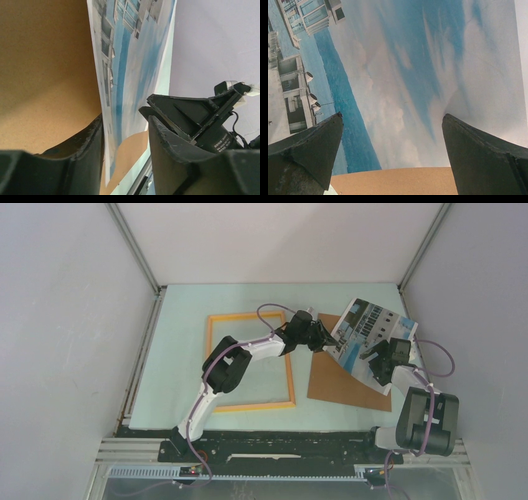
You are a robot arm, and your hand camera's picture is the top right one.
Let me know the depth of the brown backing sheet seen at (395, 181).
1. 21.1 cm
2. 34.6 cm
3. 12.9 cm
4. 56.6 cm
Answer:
1.
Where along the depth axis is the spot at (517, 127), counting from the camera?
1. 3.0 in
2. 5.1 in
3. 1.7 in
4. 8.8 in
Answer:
2.
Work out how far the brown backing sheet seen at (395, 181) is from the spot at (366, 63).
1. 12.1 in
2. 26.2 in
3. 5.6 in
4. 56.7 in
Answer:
3.
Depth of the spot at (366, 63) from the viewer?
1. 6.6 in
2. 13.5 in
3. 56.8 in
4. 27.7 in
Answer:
1.
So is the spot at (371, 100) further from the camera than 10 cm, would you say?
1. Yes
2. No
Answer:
1.
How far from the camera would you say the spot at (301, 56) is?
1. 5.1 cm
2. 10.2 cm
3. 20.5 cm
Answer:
3.
